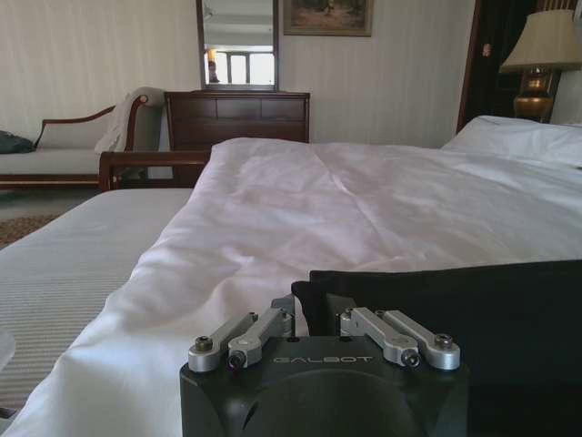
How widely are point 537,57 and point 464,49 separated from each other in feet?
4.730

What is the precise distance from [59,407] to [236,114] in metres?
2.889

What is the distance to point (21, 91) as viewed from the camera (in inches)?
121.98

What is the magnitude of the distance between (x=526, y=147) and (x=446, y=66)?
8.571ft

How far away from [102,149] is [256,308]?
9.763ft

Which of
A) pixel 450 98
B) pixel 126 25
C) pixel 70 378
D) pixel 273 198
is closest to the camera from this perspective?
pixel 70 378

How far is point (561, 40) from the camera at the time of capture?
206.3 centimetres

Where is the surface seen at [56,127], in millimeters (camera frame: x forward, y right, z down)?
(3116, -2071, -846)

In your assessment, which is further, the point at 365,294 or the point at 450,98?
the point at 450,98

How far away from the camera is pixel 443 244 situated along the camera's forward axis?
449 millimetres

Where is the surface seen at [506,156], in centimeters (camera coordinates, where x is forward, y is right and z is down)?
(124.5, 73.9, -23.5)

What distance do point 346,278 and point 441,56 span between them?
12.275 feet

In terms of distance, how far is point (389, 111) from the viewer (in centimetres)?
348.7

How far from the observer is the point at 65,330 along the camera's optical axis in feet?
1.788

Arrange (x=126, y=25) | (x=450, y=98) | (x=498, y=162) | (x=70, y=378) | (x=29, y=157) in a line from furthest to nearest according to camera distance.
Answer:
(x=450, y=98), (x=126, y=25), (x=29, y=157), (x=498, y=162), (x=70, y=378)

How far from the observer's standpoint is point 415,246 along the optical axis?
0.431 metres

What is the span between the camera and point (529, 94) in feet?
7.513

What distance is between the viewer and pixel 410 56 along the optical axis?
10.996 ft

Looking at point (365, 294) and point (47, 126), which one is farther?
point (47, 126)

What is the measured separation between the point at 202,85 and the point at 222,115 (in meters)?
0.518

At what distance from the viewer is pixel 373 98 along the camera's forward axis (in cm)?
343.5

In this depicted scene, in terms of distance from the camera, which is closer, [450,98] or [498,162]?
[498,162]

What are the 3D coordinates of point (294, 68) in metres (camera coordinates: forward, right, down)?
(3.284, 0.005, -1.418)
